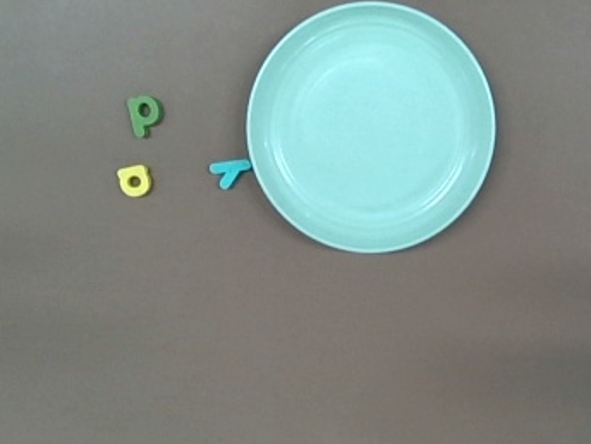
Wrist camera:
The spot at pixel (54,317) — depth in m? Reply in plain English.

0.615 meters or so.

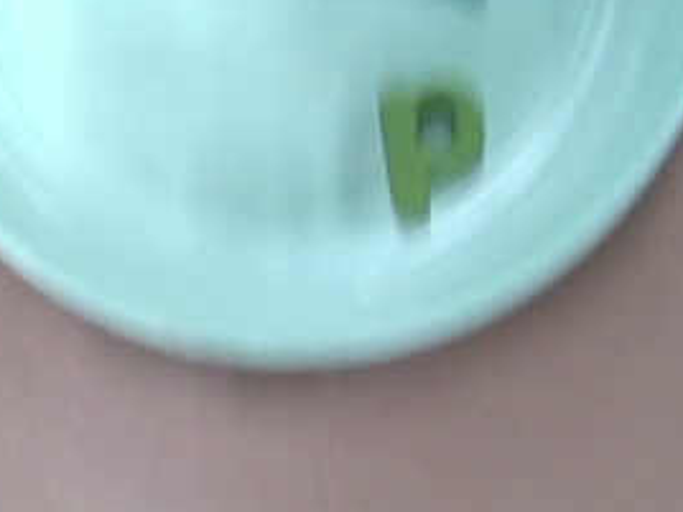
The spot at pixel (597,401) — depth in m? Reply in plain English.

0.260 meters or so.

